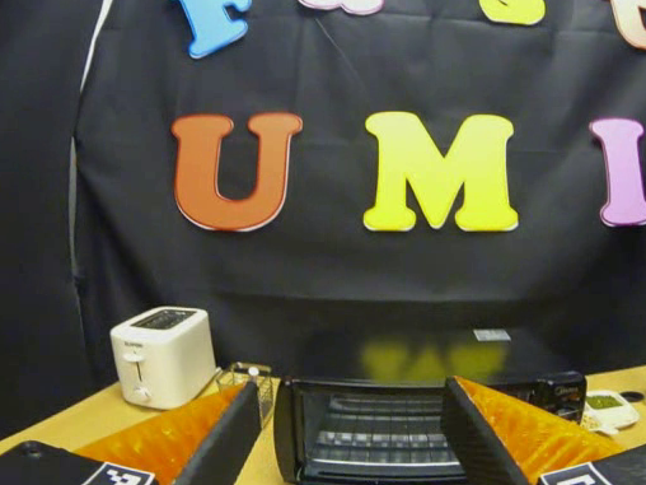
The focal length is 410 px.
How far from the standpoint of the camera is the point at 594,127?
736mm

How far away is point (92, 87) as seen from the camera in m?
0.854

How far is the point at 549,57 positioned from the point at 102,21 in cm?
119.6

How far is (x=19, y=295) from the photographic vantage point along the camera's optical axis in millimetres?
723

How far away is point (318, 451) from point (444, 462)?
151 millimetres

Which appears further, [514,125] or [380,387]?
[514,125]

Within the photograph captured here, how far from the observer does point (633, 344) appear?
73.3cm

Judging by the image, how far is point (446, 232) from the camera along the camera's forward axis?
0.800 metres

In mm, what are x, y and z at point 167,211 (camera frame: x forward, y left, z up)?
(879, 357, 74)

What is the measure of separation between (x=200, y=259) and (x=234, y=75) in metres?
0.486

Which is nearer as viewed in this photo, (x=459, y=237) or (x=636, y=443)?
(x=636, y=443)

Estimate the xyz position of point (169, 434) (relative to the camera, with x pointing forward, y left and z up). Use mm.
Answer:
(103, 46, -65)

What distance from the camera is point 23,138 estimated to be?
705 millimetres

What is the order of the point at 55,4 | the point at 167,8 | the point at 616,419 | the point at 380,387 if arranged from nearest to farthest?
the point at 380,387, the point at 616,419, the point at 55,4, the point at 167,8

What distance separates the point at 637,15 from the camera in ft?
2.293

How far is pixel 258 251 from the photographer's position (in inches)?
33.39

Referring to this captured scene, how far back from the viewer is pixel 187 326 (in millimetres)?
632

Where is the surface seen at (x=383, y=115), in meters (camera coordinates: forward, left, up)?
(0.823, -0.127, 0.308)

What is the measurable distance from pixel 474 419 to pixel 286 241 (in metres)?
0.745

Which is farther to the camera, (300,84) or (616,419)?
(300,84)

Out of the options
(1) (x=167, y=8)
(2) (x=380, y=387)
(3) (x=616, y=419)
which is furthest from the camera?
(1) (x=167, y=8)

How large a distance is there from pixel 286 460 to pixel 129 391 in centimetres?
32.2

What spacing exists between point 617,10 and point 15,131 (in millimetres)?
1554
